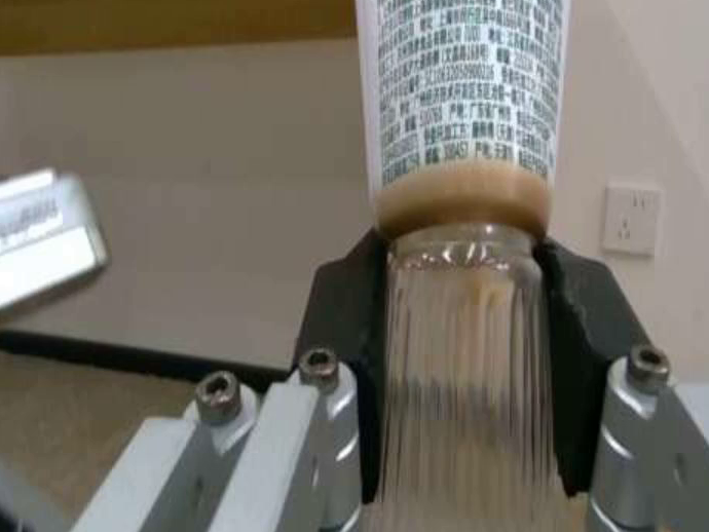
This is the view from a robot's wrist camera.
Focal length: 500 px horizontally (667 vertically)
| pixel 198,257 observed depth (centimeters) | 116 |
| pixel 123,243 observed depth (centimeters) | 124 |
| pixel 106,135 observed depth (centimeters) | 119 |
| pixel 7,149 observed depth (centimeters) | 133 |
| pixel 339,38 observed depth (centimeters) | 85 |
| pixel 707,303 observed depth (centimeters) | 78 |
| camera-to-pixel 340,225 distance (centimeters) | 100 |
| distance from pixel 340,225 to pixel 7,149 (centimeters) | 90 |
